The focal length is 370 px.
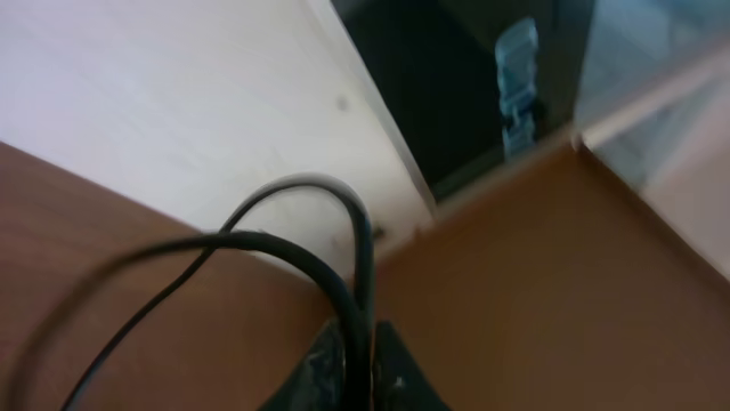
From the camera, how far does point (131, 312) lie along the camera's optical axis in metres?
0.434

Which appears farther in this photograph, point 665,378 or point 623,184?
point 623,184

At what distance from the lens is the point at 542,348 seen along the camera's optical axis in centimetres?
80.5

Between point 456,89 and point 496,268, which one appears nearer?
point 456,89

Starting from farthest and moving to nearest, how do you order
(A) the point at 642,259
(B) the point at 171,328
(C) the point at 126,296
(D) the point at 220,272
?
(A) the point at 642,259
(D) the point at 220,272
(B) the point at 171,328
(C) the point at 126,296

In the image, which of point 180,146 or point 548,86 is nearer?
point 180,146

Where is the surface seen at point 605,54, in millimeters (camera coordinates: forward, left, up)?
(772, -503, 320)

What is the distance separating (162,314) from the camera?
0.472 m

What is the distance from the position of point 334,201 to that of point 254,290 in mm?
232

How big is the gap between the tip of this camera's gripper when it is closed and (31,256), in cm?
42.9

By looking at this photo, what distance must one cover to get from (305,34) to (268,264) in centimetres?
52.5

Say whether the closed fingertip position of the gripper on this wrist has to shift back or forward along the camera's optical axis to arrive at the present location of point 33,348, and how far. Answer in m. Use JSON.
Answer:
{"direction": "forward", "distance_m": 0.228}

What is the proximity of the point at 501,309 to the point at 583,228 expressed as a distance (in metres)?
0.271

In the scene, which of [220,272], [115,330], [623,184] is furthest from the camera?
[623,184]

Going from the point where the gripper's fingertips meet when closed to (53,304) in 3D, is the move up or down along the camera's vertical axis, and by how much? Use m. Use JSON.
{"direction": "down", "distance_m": 0.062}

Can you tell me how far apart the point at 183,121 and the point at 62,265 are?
210mm

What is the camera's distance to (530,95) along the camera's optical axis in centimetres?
80.4

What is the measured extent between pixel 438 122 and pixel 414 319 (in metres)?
0.505

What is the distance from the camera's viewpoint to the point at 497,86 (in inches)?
28.97

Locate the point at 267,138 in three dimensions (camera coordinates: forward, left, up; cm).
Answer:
(55.4, 14.7, 10.1)

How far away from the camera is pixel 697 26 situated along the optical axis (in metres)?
0.747

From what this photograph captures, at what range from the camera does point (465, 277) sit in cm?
94.2

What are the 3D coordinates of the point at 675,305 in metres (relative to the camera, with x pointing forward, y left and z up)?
(0.733, -0.620, -0.198)

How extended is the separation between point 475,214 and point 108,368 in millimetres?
852

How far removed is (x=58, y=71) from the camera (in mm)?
372

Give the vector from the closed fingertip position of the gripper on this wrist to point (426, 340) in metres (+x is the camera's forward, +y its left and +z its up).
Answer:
(0.827, -0.151, -0.301)

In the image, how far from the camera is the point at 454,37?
59.9 cm
